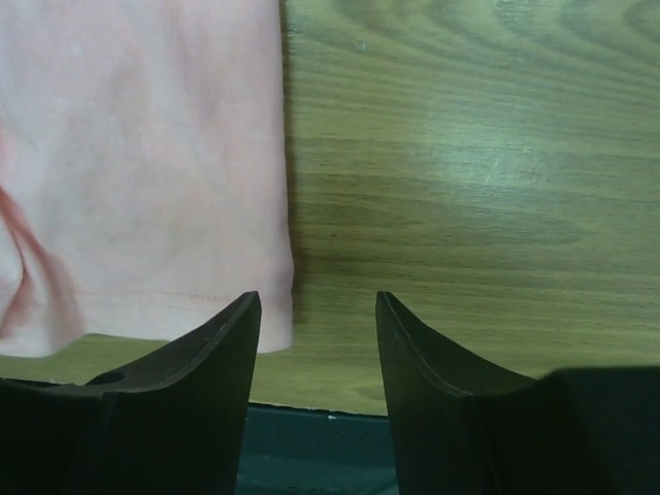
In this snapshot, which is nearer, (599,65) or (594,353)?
(599,65)

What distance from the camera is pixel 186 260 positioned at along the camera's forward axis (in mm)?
178

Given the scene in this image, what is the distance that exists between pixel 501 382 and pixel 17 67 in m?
0.18

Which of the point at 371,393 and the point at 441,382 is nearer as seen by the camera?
the point at 441,382

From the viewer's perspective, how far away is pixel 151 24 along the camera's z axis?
0.14m

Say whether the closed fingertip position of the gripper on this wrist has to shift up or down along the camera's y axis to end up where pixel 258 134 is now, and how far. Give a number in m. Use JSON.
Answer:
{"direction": "up", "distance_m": 0.062}

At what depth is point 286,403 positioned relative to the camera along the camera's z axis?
0.709 ft

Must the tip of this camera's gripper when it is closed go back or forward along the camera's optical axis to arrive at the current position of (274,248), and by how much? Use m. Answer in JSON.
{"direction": "forward", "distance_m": 0.020}

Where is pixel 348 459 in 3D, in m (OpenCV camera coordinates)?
(0.009, 0.121, 0.233)

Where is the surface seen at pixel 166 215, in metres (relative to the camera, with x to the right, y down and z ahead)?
(-0.070, -0.015, 0.170)

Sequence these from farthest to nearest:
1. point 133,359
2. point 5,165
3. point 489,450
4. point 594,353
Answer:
point 133,359 > point 594,353 > point 5,165 > point 489,450

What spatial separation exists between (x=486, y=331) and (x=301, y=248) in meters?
0.09

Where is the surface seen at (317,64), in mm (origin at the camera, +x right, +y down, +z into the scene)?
(-5, -64, 139)

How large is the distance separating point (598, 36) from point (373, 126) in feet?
0.25

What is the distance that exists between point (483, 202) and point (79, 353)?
21.3 cm

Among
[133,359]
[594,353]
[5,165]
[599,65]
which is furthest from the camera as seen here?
[133,359]

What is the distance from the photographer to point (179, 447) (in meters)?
0.07

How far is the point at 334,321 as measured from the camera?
18.8 cm

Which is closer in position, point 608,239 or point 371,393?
point 608,239

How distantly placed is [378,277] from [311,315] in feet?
0.12

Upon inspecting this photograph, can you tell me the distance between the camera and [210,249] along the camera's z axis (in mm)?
175

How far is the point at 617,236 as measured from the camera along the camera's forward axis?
15.9cm

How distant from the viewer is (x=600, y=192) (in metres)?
0.15

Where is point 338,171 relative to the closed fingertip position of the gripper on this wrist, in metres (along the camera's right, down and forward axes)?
(0.008, -0.050, 0.007)

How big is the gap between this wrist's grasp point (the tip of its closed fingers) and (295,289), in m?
0.04

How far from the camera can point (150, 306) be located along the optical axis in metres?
0.19

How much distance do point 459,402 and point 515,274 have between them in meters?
0.13
